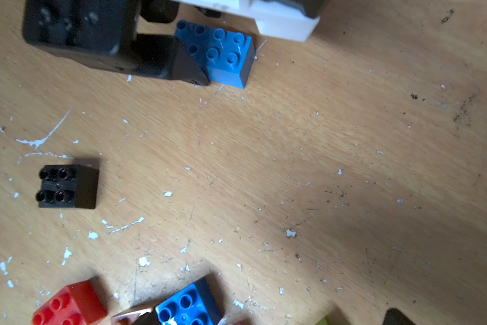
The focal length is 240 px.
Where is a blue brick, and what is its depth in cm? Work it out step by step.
Position in the image: (221, 50)
Edge pixels: (207, 72), (218, 28)
Span in pixels = √((218 − 207)² + (72 − 28)²) = 45 px
Actual span ≈ 3.4 cm
Depth = focal length × actual span / span in pixels = 240 × 3.4 / 45 = 18.1 cm
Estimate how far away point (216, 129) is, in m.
0.195
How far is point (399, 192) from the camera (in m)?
0.173
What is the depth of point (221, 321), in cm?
17.3
